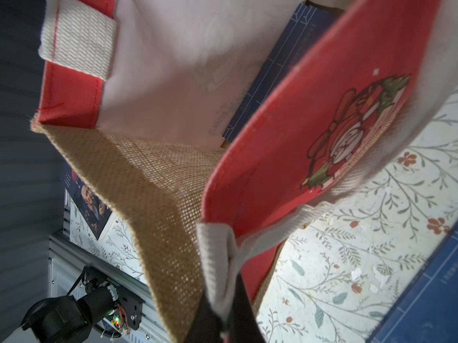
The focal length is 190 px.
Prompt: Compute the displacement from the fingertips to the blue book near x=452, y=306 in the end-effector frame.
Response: right 25cm, down 14cm, forward 7cm

